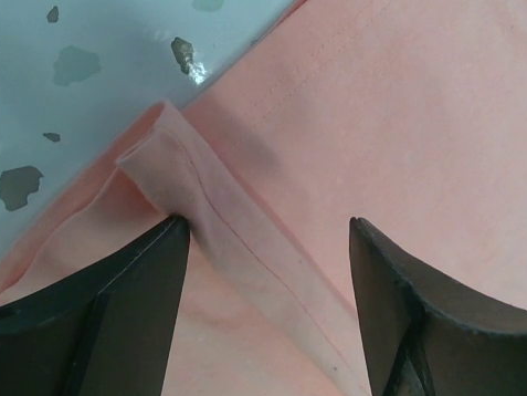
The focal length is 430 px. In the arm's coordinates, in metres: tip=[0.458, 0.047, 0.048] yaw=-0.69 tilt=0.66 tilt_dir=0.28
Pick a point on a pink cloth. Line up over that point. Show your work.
Pink cloth: pixel (430, 97)
Where the gripper would land: (239, 193)
Error right in the picture ≈ 0.097 m
Error up in the picture ≈ 0.031 m
Picture right, in the arm's axes = (cos(yaw), sin(yaw)) = (cos(-0.69), sin(-0.69)) = (0.771, -0.637)
Picture up, in the arm's axes = (-sin(yaw), cos(yaw)) = (0.637, 0.771)
Move = error right · picture right + error up · picture up = 0.097 · (0.771, -0.637) + 0.031 · (0.637, 0.771) = (0.095, -0.038) m
Target = tip + move = (0.458, 0.047) + (0.095, -0.038) = (0.553, 0.009) m
Distance to move = √(0.095² + (-0.038)²) = 0.102 m
Lined up before moving (within 0.02 m)? 0.102 ≥ 0.02, so no
